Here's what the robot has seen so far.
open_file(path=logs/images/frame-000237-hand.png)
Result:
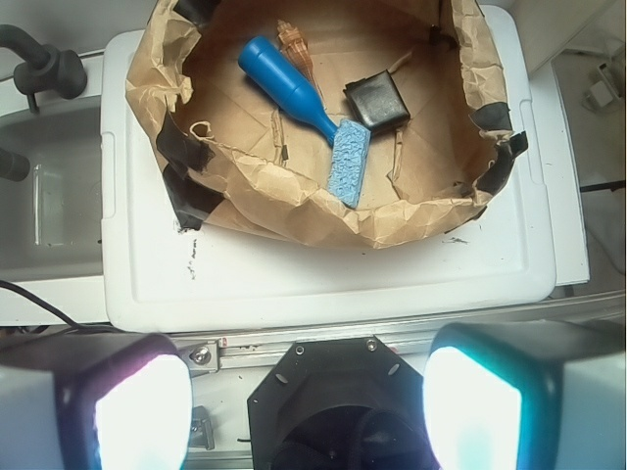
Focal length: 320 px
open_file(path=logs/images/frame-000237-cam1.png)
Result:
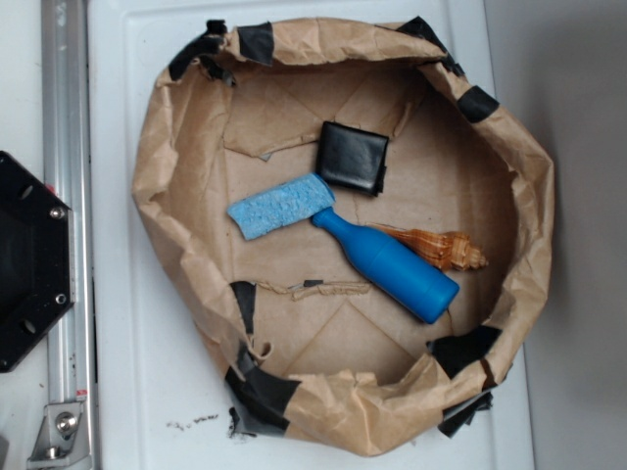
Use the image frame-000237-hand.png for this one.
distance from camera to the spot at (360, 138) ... 271 millimetres
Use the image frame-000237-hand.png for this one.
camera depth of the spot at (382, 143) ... 292 millimetres
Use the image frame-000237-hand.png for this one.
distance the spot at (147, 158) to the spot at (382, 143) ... 222 millimetres
